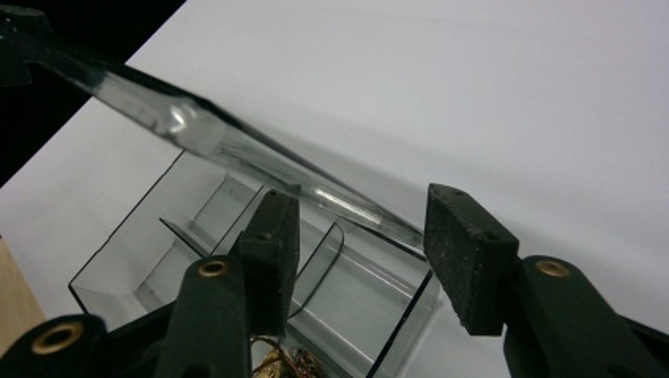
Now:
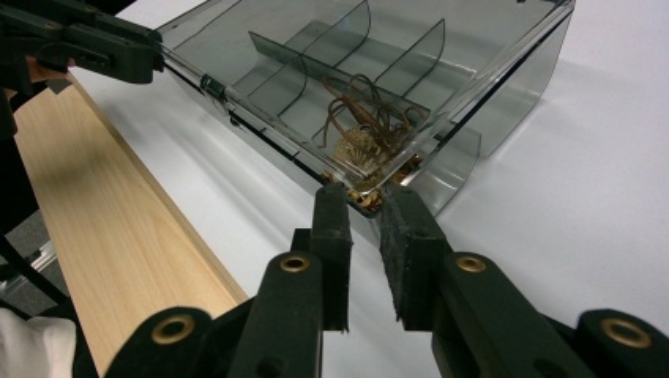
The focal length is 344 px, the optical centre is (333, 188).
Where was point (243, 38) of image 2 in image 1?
[156, 225]
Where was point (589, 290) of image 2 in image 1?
out of view
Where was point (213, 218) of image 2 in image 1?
out of view
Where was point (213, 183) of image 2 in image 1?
out of view
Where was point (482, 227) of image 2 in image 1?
out of view
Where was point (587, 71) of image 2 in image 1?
hidden
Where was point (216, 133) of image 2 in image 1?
hidden
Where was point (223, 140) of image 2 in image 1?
hidden
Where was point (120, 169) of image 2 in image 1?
hidden
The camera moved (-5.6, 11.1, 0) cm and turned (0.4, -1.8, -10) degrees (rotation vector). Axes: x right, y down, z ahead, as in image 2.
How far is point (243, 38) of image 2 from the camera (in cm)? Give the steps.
Same point in image 1: (156, 225)
Lens distortion: small
With the camera's turn undone = (156, 225) rotated by (-0.4, 1.8, 10) degrees = (165, 197)
Disparity in y = 197 - 38 = 159 px
Pixels from centre = 197 - 188 = 9 px
Depth = (focal length * move down - pixels from centre * move ahead) / disparity = (344 * 11.1 - 9 * 0) / 159 = (3818.4 - 0) / 159 = 3818.4 / 159 = 24.0 cm
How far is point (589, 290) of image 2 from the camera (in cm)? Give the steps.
Same point in image 1: out of view, so can't triangulate
Estimated depth ≈ 12.1 cm
